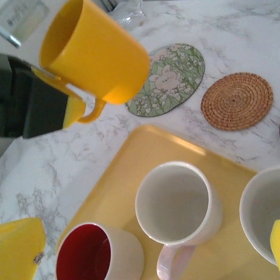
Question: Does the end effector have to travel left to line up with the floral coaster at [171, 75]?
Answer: No

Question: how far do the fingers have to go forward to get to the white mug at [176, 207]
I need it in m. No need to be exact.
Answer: About 0.17 m

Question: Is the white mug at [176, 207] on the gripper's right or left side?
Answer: Right

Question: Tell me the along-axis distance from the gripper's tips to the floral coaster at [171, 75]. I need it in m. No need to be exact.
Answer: About 0.39 m

